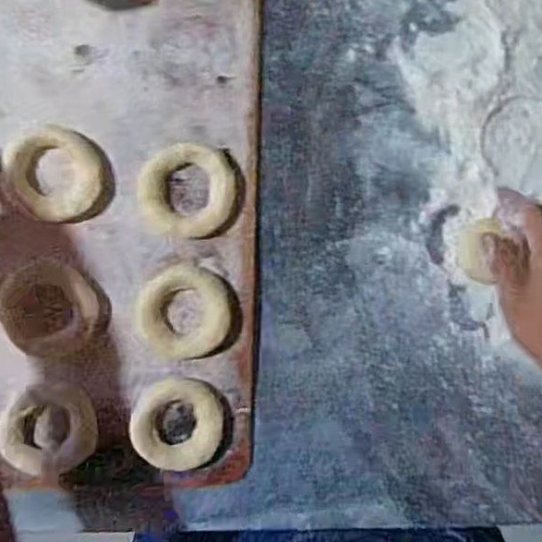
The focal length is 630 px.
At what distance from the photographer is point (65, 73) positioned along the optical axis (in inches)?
18.89

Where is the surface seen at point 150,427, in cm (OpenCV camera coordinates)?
(-9.5, 12.4, 49.6)

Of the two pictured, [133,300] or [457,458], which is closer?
[133,300]

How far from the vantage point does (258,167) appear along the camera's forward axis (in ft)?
1.662

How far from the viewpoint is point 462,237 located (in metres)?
0.528

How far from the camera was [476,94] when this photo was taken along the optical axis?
519mm

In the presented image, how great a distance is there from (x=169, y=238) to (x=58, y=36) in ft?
0.585

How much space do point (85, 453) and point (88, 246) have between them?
163 mm

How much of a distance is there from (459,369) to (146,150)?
31.7 cm

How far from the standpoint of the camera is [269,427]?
1.706ft

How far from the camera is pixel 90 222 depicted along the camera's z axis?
482 mm

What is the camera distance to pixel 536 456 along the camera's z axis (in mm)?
545

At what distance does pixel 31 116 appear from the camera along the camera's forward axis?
0.474m

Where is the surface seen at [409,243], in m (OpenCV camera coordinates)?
(0.116, -0.023, 0.527)

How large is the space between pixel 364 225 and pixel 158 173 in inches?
6.84

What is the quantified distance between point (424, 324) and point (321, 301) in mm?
90

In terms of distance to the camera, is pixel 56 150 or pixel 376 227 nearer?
pixel 56 150

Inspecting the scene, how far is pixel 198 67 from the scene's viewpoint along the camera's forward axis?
49.4 cm

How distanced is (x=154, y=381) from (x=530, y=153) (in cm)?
36.1

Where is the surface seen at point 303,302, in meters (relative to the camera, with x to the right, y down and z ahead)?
(0.027, 0.026, 0.520)
